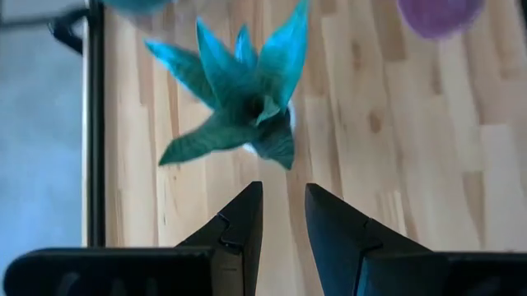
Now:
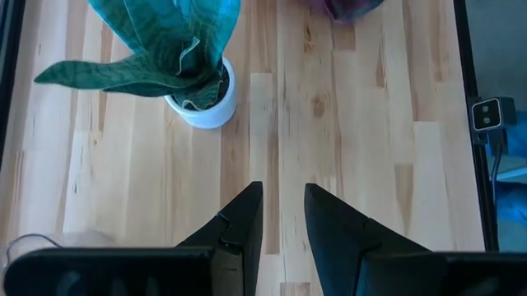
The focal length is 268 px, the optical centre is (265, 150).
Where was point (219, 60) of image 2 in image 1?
[286, 106]
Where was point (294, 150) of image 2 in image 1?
[355, 168]
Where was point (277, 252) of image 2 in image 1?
hidden
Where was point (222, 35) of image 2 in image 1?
[288, 86]
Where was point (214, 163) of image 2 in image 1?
[280, 187]
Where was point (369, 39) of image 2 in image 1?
[421, 45]
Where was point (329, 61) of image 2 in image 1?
[381, 75]
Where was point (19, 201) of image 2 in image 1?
[122, 233]
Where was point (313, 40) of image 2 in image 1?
[361, 58]
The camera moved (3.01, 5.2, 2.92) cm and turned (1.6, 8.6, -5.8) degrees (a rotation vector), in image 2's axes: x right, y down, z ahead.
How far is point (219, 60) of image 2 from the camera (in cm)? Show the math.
Match in image 1: (286, 106)
Lens distortion: small
Without the rotation = (286, 106) rotated by (-1.6, -8.6, 5.8) degrees = (250, 114)
Parallax in y = 114 - 60 = 54 px
Pixels from centre = 114 - 150 = -36 px
Depth = (focal length * move down - pixels from centre * move ahead) / parallax = (268 * 5.2 - (-36) * 2.92) / 54 = (1393.6 - (-105.12)) / 54 = 1498.72 / 54 = 27.8 cm
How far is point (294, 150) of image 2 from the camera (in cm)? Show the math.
Match in image 1: (355, 168)
Lens distortion: small
Without the rotation = (355, 168) rotated by (-1.6, -8.6, 5.8) degrees = (310, 181)
Parallax in y = 181 - 150 = 31 px
Pixels from centre = 181 - 150 = 31 px
Depth = (focal length * move down - pixels from centre * move ahead) / parallax = (268 * 5.2 - 31 * 2.92) / 31 = (1393.6 - 90.52) / 31 = 1303.08 / 31 = 42.0 cm
